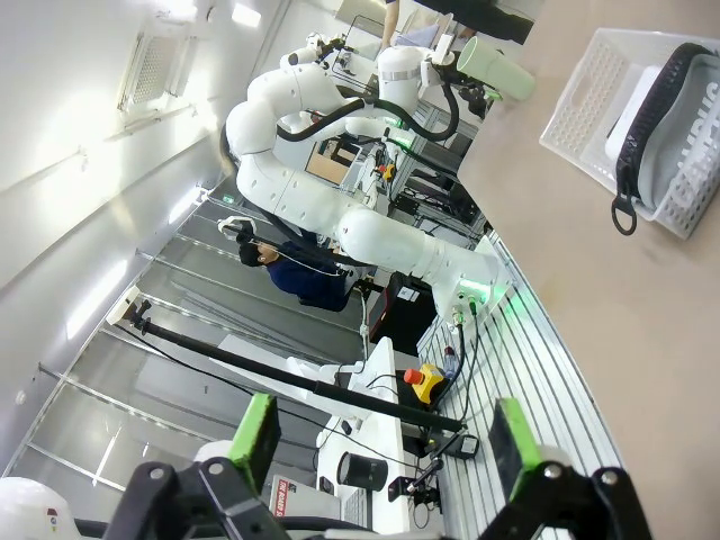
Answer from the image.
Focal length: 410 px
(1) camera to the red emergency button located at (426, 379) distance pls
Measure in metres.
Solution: About 1.003 metres.
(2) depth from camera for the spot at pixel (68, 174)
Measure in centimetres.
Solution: About 253.7 centimetres.
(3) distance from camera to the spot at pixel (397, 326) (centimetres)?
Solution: About 256.3 centimetres.
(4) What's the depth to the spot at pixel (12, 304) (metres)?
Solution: About 2.262 metres.
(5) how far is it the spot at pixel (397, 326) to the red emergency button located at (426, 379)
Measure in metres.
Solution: About 1.563 metres.
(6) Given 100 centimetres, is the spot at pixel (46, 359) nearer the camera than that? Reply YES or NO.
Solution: NO.
